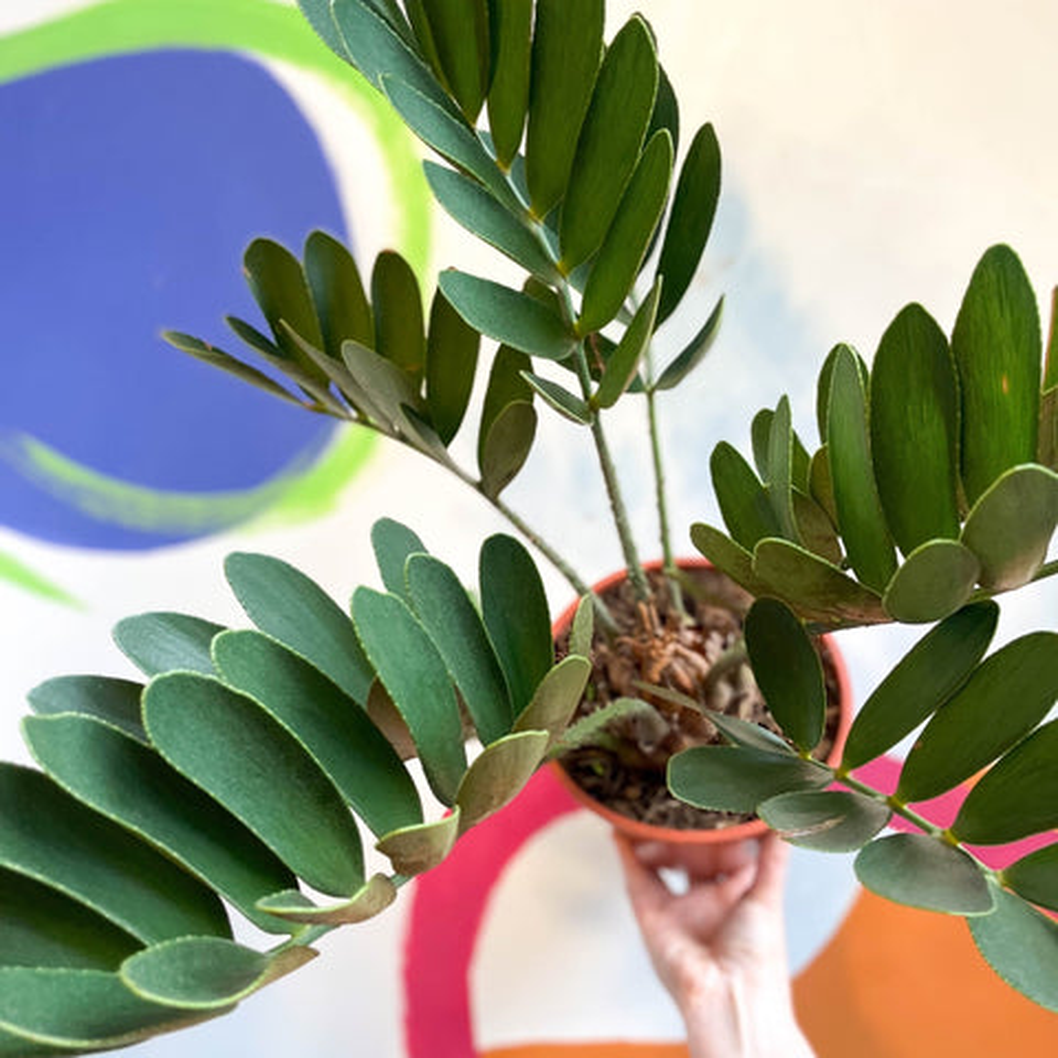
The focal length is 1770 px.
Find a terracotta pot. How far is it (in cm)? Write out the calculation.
Position in the image: (719, 832)
Edge pixels: (580, 803), (843, 662)
Size in pixels = √((843 - 580)² + (803 - 662)²) = 298 px
Real size ≈ 14.7 cm
Depth = focal length · real size / size in pixels = 1770 · 14.7 / 298 = 87.3 cm
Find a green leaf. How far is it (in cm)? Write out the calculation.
Position in the image: (157, 807)
Edge pixels: (27, 717), (283, 929)
Size in pixels = √((283 - 27)² + (929 - 717)²) = 332 px
Real size ≈ 11.5 cm
Depth = focal length · real size / size in pixels = 1770 · 11.5 / 332 = 61.3 cm
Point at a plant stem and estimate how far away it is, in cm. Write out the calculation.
Position in the image: (505, 514)
Edge pixels: (347, 415), (616, 622)
Size in pixels = √((616 - 347)² + (622 - 415)²) = 339 px
Real size ≈ 15.5 cm
Depth = focal length · real size / size in pixels = 1770 · 15.5 / 339 = 80.9 cm
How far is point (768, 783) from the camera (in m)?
0.679
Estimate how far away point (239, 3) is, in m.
1.180
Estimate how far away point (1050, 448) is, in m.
0.656
